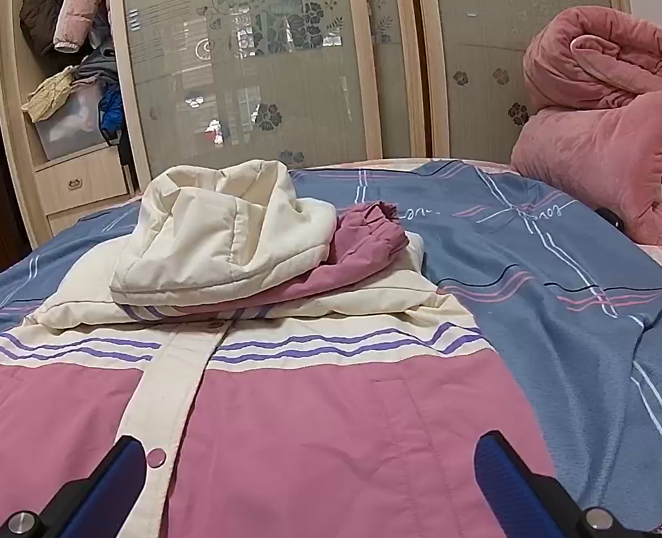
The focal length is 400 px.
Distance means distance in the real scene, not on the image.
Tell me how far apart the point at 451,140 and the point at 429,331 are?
107.4 centimetres

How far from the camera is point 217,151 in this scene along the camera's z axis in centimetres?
123.8

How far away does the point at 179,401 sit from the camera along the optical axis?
269mm

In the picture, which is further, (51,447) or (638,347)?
(638,347)

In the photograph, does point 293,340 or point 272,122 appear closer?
point 293,340

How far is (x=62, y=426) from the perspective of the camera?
9.37 inches

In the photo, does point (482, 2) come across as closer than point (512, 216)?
No

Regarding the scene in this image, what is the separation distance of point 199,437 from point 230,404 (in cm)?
3.4

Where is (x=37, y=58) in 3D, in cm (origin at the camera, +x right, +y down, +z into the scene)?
(-123.7, -98.0, 119.1)

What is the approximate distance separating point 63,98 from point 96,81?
0.15 m

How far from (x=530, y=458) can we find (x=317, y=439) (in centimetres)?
13.7

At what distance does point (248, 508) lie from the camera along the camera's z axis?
191mm

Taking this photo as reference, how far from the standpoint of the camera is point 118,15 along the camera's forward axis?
100.5 cm

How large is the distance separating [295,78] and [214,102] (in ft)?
0.89

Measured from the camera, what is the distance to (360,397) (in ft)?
0.84

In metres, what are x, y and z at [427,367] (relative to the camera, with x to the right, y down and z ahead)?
(0.070, 0.069, 0.273)

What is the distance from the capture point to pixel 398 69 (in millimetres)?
1162

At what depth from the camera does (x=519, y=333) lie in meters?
0.34

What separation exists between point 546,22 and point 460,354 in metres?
1.36

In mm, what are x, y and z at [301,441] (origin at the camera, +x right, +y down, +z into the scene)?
(-18, 105, 226)

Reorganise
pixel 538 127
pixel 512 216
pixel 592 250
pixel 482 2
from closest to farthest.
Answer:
pixel 592 250
pixel 512 216
pixel 538 127
pixel 482 2

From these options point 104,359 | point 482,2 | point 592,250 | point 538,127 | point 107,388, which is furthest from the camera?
point 482,2

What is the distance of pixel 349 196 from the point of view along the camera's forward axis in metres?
0.84
